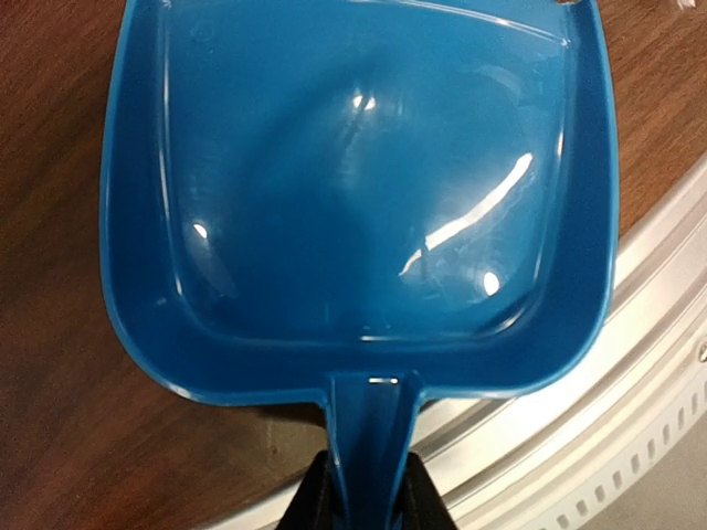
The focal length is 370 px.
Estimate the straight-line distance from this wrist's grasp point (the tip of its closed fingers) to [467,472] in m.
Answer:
0.045

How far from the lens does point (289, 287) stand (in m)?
0.088

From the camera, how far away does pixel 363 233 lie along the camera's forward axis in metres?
0.088

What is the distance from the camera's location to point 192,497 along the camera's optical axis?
10.7 centimetres

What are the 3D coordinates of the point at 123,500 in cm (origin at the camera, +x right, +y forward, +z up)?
(-9.2, 10.5, -8.7)

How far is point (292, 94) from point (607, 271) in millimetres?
85

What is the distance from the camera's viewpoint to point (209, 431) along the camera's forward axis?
10.1 cm

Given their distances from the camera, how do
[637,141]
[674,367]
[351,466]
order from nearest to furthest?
[351,466] < [637,141] < [674,367]

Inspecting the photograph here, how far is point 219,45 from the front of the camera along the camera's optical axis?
7.4 cm

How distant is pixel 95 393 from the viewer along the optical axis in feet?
0.307

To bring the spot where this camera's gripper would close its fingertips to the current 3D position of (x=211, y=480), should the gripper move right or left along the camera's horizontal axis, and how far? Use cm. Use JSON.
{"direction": "left", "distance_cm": 5.2}

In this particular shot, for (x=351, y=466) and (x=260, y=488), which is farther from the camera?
(x=260, y=488)

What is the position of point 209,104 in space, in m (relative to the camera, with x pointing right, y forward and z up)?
(-0.036, 0.077, 0.041)

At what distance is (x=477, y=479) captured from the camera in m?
0.117

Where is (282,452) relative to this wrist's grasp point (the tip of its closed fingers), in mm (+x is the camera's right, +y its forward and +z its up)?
(-26, 12, -2)

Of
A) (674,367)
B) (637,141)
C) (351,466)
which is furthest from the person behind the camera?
(674,367)

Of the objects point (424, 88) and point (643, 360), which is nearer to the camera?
point (424, 88)

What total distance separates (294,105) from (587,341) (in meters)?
0.088

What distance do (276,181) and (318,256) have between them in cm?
2.0

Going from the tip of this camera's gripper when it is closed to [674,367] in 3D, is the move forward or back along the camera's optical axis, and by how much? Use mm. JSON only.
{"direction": "forward", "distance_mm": 25}

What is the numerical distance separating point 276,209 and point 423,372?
0.050m

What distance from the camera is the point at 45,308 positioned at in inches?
3.35

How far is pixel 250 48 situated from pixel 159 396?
99 millimetres

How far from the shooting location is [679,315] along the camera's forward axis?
4.47 inches

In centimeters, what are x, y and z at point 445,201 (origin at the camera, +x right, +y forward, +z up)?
(2.0, 8.8, 1.8)

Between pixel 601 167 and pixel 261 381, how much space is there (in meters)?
0.094

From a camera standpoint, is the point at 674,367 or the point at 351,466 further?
the point at 674,367
